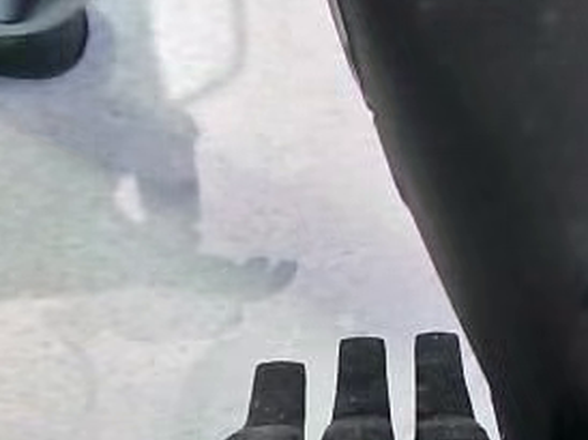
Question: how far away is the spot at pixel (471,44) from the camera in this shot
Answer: That's 0.065 meters.

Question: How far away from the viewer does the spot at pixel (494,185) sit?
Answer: Close to 0.059 meters.

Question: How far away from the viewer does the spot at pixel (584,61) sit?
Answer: 0.059 meters.

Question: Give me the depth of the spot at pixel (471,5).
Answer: Roughly 0.067 meters from the viewpoint.

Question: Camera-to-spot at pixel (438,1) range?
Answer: Roughly 0.069 meters from the viewpoint.

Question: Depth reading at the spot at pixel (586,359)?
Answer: Roughly 0.049 meters.

